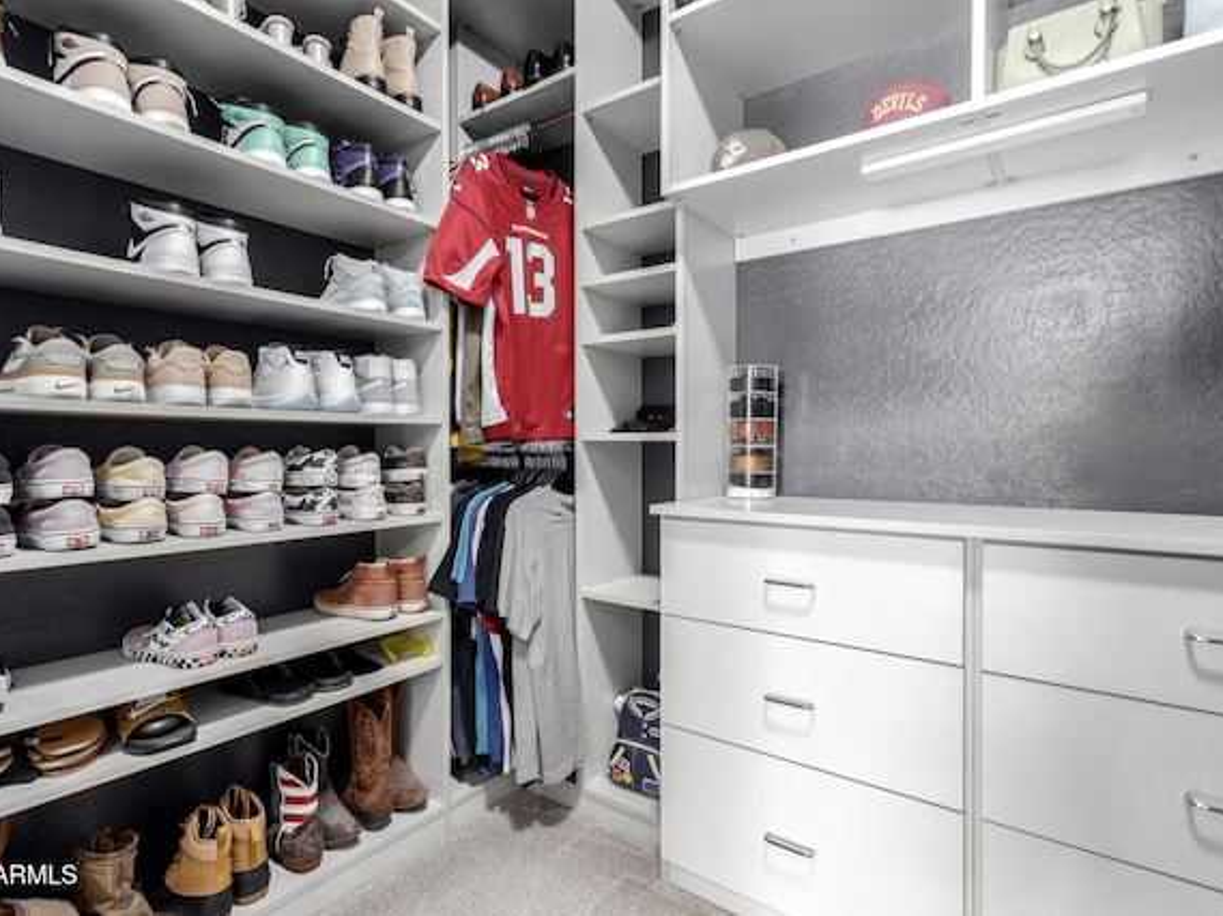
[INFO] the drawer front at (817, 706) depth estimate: 1.42 metres
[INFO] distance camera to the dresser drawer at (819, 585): 1.42 metres
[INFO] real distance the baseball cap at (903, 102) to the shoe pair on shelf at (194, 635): 1.65 metres
